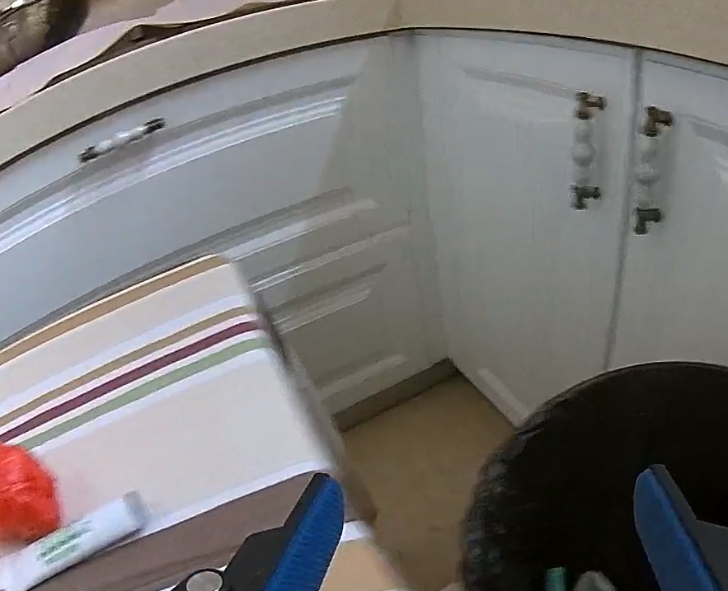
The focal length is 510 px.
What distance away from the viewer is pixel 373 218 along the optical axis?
2.604 feet

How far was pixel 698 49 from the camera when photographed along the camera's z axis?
27.0 cm

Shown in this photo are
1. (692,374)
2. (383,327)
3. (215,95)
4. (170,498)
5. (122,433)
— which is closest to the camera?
(170,498)

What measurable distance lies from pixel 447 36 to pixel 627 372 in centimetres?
50.3

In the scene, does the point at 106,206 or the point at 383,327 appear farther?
the point at 383,327

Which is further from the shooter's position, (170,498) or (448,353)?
(448,353)

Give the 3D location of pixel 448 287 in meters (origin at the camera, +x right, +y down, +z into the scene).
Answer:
(0.145, -0.015, 0.869)

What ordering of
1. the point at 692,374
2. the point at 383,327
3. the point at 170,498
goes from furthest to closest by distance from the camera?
1. the point at 383,327
2. the point at 692,374
3. the point at 170,498

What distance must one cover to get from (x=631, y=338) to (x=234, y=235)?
0.542 m

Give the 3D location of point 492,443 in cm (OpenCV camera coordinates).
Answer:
(23.7, 27.8, 89.8)

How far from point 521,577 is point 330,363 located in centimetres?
66.1

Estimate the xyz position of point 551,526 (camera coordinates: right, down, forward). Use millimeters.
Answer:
(119, 152, 289)

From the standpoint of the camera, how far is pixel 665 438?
29.1 centimetres

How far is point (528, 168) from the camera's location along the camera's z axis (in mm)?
546

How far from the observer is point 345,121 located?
0.698 metres

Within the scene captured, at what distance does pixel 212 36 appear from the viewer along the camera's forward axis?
0.556m

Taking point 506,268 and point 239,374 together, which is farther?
point 506,268

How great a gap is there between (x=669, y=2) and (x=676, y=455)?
0.336 m

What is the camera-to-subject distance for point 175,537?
0.179 metres

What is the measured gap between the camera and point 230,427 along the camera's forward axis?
226mm

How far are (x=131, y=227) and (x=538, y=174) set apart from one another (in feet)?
1.715

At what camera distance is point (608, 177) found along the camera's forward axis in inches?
16.98

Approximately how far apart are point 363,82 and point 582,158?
14.58 inches
